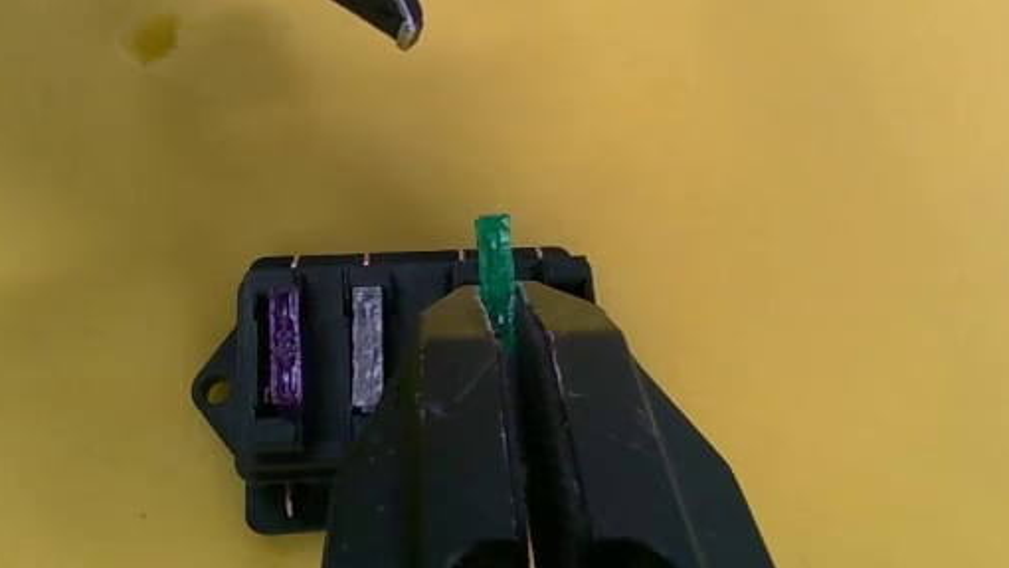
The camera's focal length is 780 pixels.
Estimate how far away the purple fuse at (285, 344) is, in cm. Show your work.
Real span ~ 2.0 cm
Endpoints: (285, 287), (285, 406)
Apparent span = 406 - 287 = 119 px
Distance from the camera = focal length * real span / apparent span = 780 * 2.0 / 119 = 13.1 cm
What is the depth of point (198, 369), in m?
0.147
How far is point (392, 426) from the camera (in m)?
0.070
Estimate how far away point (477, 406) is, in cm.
6.9
